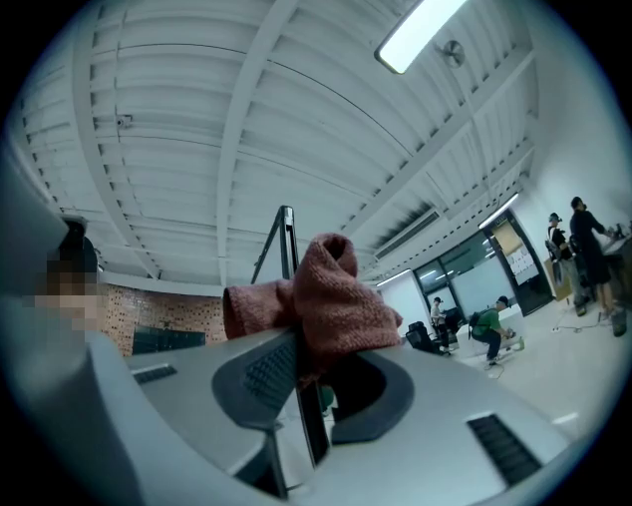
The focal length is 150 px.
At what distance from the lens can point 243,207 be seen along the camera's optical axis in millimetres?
1531

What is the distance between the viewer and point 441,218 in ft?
6.060

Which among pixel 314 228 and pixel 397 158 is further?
pixel 314 228

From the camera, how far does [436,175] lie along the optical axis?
1.545 meters

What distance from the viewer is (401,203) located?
1950 mm

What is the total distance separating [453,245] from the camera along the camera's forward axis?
3.333 m

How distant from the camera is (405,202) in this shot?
1.948 meters

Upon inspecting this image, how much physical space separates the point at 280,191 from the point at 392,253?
217.4cm

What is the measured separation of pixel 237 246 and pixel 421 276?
16.671 ft

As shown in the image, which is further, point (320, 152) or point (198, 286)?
point (198, 286)

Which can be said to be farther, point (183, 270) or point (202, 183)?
point (183, 270)

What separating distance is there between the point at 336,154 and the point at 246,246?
174.2 cm

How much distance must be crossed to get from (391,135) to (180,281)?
419.2 centimetres

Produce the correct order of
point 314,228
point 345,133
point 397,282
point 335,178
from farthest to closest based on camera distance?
1. point 397,282
2. point 314,228
3. point 335,178
4. point 345,133

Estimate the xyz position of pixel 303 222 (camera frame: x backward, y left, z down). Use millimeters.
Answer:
(-1955, 165, -408)

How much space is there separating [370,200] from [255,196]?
1377 mm

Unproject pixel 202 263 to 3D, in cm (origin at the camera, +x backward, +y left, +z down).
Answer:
(-231.7, 202.1, 19.9)

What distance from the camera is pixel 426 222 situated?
196.8 centimetres

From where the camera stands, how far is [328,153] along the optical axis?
119.9 cm

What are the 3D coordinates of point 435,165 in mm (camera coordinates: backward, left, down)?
(-1406, -1464, -1075)

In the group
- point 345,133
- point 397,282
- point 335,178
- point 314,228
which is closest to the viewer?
point 345,133

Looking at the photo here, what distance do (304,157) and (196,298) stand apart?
123.37 inches

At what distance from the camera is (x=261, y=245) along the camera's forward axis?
220.5 cm
